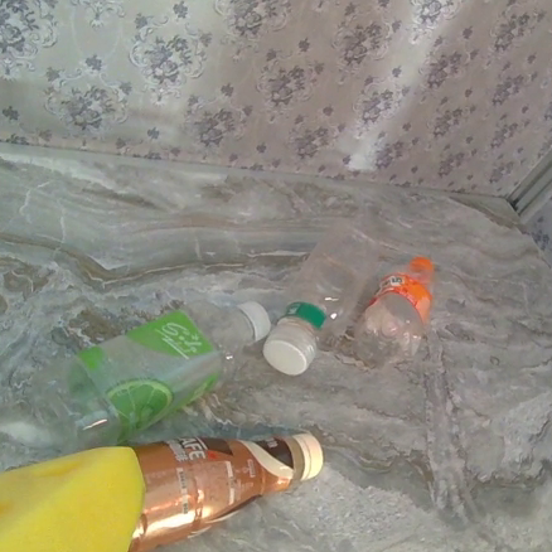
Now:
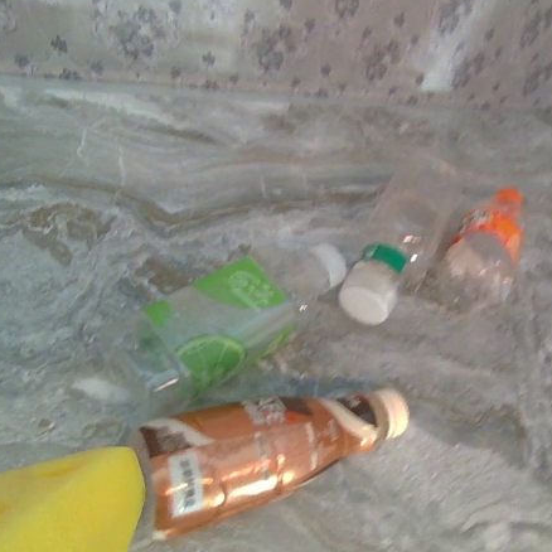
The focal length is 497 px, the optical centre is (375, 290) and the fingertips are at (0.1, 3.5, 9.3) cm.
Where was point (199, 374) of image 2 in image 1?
[127, 415]
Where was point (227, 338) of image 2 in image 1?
[156, 382]
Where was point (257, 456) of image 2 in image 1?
[178, 490]
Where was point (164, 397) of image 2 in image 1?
[92, 437]
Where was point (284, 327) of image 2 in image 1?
[210, 374]
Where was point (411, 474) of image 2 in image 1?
[325, 514]
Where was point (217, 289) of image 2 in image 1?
[149, 338]
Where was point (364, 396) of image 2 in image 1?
[283, 439]
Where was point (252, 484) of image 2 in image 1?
[172, 517]
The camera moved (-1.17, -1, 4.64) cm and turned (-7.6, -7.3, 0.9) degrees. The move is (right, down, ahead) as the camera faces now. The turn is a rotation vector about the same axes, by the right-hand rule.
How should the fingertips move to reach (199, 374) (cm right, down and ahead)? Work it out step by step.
Same point in image 1: (127, 415)
Lens distortion: small
Without the rotation = (127, 415) rotated by (7.6, 7.3, -0.9) degrees = (208, 345)
Disparity in y = 345 - 374 = -29 px
Pixels from centre = 345 - 290 = 55 px
Depth = (focal length × move down - pixels from centre × move ahead) / disparity = (497 × (-1) - 55 × 4.64) / (-29) = (-497 - 255.2) / (-29) = -752.2 / (-29) = 25.9 cm
Right of the camera = (x - centre x) × depth / focal length = (199 - 375) × 25.9 / 497 = -9.2 cm
Down from the camera = (y - centre y) × depth / focal length = (374 - 290) × 25.9 / 497 = 4.4 cm
Offset = (right, down, depth) - fingertips = (-9.2, 4.4, 25.9) - (0.1, 3.5, 9.3) = (-9.3, 0.9, 16.6) cm
Is that point where the fingertips would close? no
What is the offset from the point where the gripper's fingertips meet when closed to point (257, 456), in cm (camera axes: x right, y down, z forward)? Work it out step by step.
Same point in image 1: (178, 490)
Lens distortion: small
Without the rotation = (178, 490) rotated by (7.6, 7.3, -0.9) degrees = (257, 413)
Disparity in y = 413 - 456 = -43 px
Pixels from centre = 413 - 290 = 123 px
Depth = (focal length × move down - pixels from centre × move ahead) / disparity = (497 × (-1) - 123 × 4.64) / (-43) = (-497 - 570.72) / (-43) = -1067.72 / (-43) = 24.8 cm
Right of the camera = (x - centre x) × depth / focal length = (257 - 375) × 24.8 / 497 = -5.9 cm
Down from the camera = (y - centre y) × depth / focal length = (456 - 290) × 24.8 / 497 = 8.3 cm
Offset = (right, down, depth) - fingertips = (-5.9, 8.3, 24.8) - (0.1, 3.5, 9.3) = (-6.0, 4.8, 15.5) cm
Is that point where the fingertips would close? no
